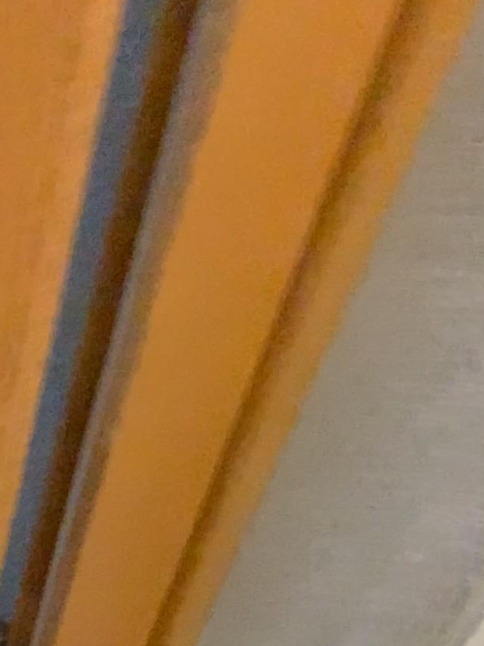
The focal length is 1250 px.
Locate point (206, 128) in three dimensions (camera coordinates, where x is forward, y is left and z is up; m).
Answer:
(0.65, 0.02, 0.10)

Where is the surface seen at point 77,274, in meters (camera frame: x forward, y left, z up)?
(0.72, 0.10, 0.03)

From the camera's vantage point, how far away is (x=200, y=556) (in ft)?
3.22

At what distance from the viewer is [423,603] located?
880mm

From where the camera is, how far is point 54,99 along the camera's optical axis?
0.62m

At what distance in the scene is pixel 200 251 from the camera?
72 cm

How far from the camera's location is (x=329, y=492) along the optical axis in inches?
35.1

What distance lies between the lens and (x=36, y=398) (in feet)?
2.93

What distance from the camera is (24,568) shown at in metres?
0.95

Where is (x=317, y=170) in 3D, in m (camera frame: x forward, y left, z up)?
(0.72, -0.04, 0.09)

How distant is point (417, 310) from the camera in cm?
78

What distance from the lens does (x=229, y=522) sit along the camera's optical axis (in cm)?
95
